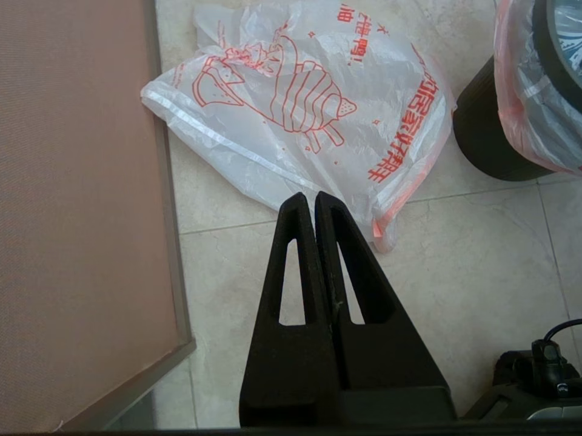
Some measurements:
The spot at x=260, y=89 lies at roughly 62 cm from the camera.
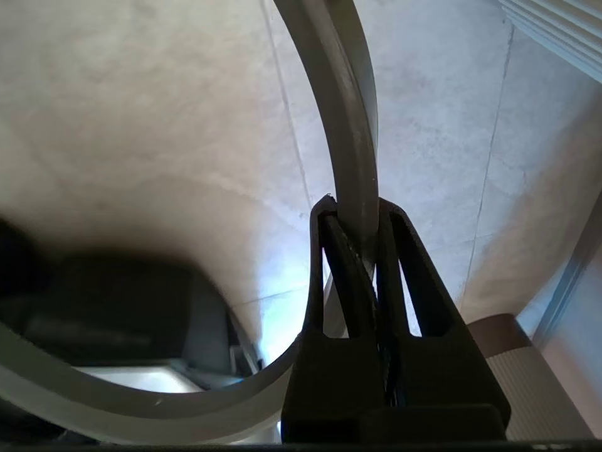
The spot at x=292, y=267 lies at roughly 73 cm from the camera.
